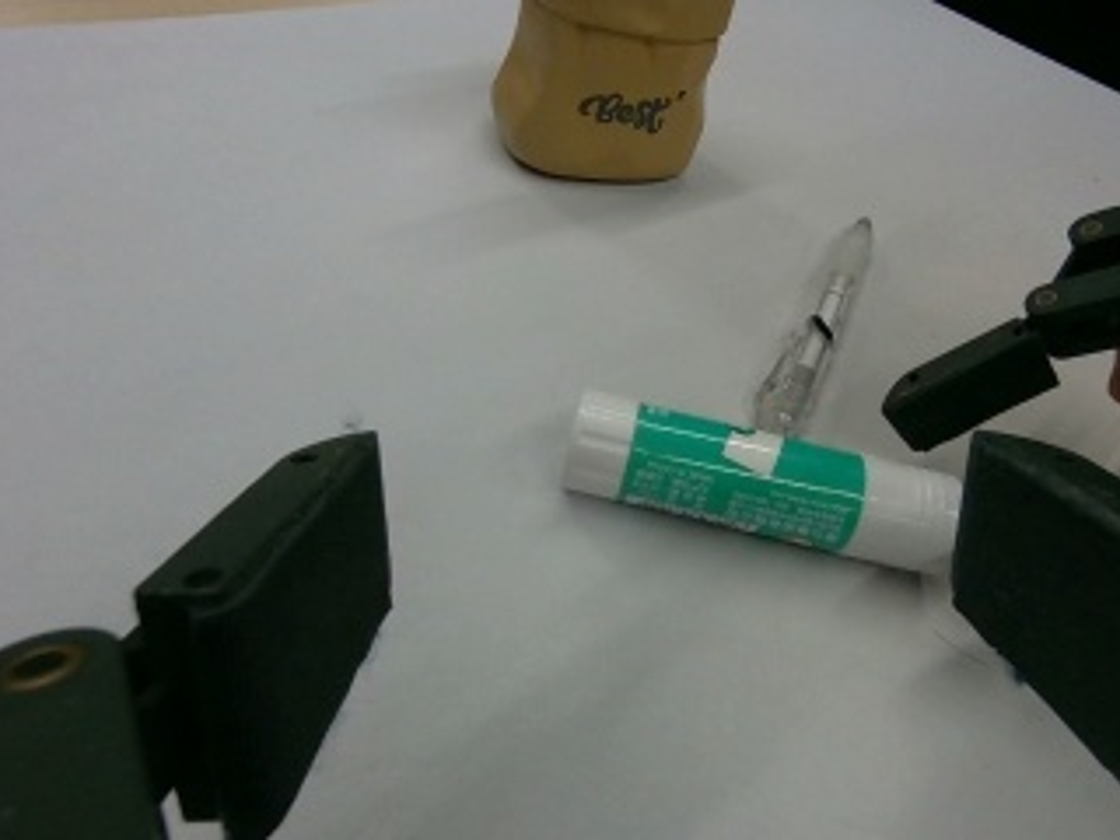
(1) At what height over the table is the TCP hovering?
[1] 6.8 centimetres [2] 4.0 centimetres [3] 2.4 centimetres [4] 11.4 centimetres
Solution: 1
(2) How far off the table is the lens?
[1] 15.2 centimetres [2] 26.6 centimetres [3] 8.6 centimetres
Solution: 1
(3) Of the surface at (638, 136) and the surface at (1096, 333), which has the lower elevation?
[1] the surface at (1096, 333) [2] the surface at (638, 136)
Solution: 2
